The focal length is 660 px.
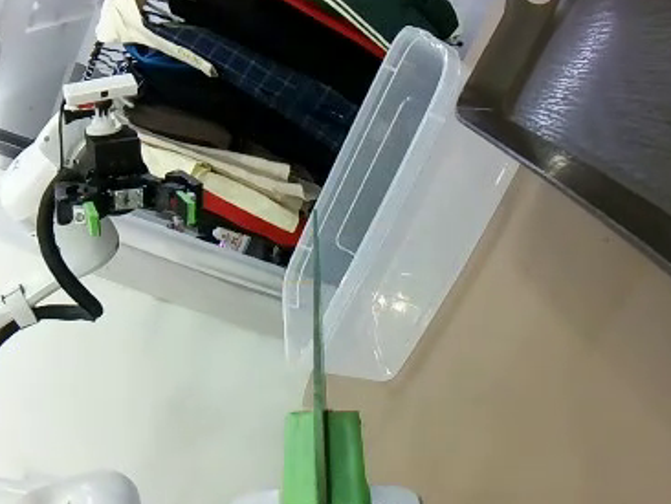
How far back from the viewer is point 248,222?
2.02 metres

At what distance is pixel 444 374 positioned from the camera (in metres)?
0.55

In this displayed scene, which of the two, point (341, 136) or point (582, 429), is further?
point (341, 136)

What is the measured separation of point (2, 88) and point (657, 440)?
471.6 cm

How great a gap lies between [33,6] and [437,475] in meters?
4.66

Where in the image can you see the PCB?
[318, 343]

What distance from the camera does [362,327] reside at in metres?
0.57

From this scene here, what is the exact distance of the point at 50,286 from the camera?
80.4 centimetres

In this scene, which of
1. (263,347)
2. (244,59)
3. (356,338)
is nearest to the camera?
(356,338)

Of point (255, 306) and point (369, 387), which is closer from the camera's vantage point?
point (369, 387)

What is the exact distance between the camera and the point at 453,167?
51.7 centimetres

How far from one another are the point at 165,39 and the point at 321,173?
0.58 meters

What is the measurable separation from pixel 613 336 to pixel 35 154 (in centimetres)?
66.2

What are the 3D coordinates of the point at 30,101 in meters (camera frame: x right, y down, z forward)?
(-2.447, -1.223, 4.840)

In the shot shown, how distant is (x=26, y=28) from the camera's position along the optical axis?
416.7 cm

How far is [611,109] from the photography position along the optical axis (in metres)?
0.37

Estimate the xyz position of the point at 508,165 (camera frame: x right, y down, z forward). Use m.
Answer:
(0.144, -0.072, 0.535)

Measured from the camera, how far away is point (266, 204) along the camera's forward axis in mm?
1901
